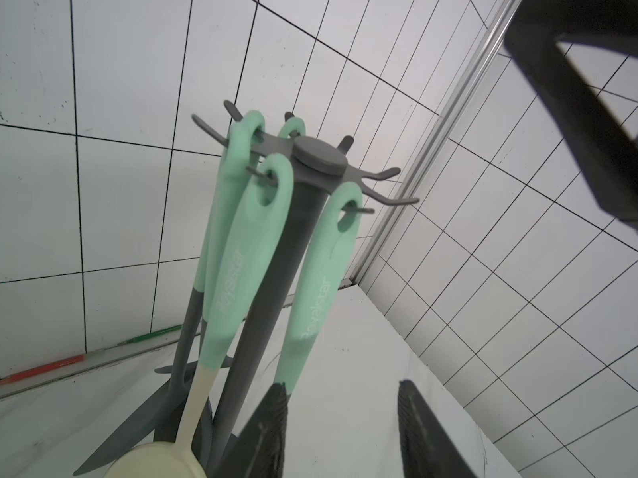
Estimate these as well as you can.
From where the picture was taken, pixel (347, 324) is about 61.5 centimetres away.
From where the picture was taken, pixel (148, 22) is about 24.5 centimetres away.
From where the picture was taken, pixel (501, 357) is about 52.3 centimetres away.
